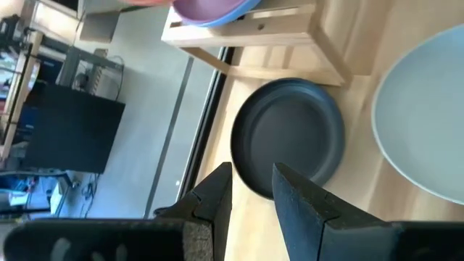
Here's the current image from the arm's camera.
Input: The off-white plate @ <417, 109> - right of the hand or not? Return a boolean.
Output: true
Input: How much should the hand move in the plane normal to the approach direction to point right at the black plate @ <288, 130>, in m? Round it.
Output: right 0.08 m, then down 0.07 m
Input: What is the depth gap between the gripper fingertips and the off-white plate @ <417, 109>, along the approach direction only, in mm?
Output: 182 mm
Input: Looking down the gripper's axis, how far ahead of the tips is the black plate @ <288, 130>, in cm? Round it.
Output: 27 cm
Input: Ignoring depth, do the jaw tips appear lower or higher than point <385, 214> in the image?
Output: higher
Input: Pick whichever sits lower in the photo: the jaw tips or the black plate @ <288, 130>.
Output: the jaw tips
